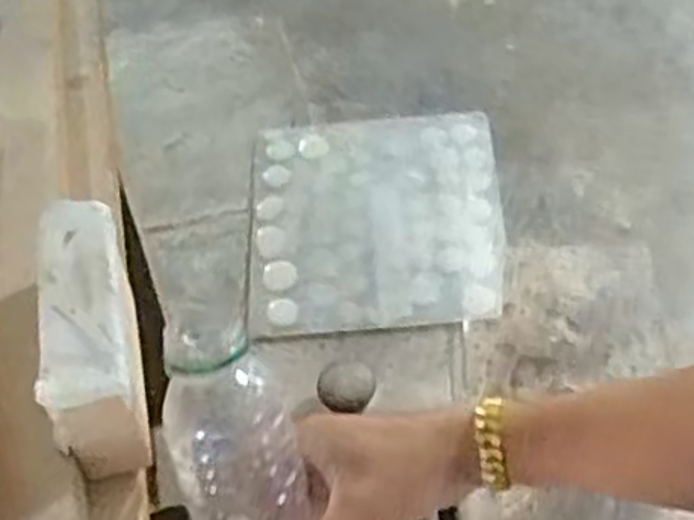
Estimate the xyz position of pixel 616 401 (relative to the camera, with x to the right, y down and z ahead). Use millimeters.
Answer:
(124, 65, 452)

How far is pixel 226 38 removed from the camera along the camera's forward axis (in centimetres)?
190.1

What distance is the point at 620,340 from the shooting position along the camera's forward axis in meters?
0.85

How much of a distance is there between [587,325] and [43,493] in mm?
530

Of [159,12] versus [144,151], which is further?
[159,12]

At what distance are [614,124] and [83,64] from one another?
4.266ft

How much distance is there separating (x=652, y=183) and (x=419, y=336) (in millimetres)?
1179

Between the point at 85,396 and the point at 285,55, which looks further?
the point at 285,55

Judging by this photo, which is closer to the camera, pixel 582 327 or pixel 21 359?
pixel 21 359

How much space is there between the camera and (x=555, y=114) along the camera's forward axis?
6.449 feet

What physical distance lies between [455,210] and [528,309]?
7.18 inches

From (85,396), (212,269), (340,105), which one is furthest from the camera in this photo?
(340,105)

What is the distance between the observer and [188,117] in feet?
6.05

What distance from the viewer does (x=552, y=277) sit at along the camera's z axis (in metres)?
0.88

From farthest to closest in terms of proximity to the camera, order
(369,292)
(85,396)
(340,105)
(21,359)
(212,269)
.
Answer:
(340,105), (212,269), (369,292), (21,359), (85,396)

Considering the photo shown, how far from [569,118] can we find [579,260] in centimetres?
90.9

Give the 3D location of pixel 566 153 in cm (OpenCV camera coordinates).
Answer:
(38.6, -18.8, 172.7)

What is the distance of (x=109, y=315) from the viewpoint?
18.24 inches

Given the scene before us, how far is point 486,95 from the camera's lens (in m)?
1.96

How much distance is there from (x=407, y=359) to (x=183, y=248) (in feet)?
3.56

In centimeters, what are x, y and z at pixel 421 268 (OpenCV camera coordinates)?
(5.2, 0.6, 69.2)

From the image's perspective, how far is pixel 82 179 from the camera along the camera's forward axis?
0.62m

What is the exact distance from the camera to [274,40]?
6.311 feet
